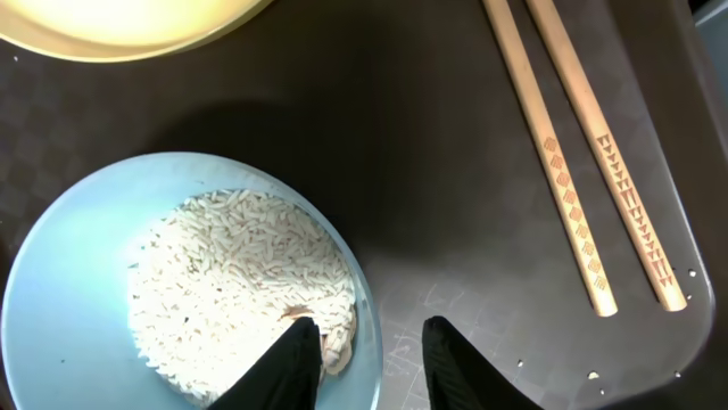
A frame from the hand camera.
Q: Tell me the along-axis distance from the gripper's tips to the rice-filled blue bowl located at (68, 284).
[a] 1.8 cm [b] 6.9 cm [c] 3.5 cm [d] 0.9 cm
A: c
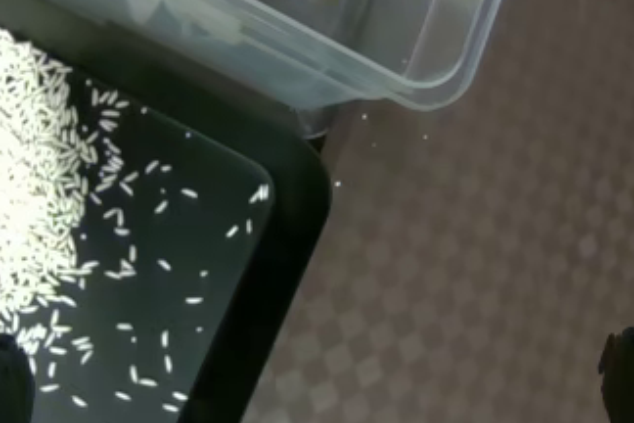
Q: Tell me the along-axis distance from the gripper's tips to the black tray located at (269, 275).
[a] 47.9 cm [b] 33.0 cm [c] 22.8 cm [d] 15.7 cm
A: d
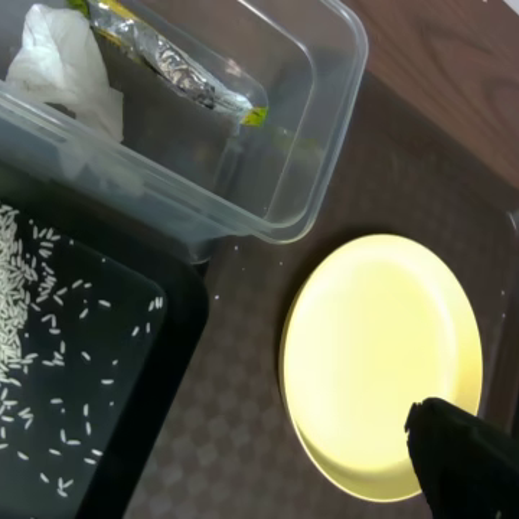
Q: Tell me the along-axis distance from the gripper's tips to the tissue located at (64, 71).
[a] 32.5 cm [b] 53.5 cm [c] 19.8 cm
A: c
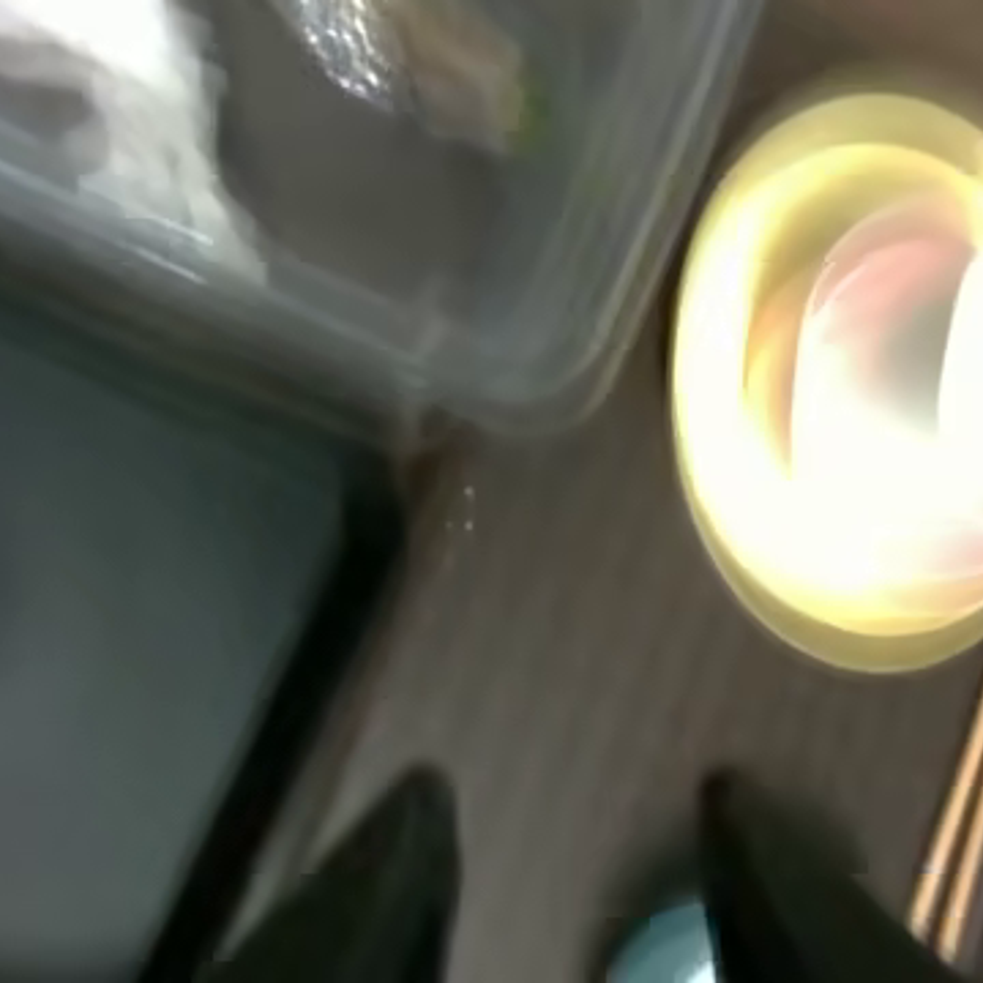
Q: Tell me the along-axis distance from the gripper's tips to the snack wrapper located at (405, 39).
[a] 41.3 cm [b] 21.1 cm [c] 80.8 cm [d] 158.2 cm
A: b
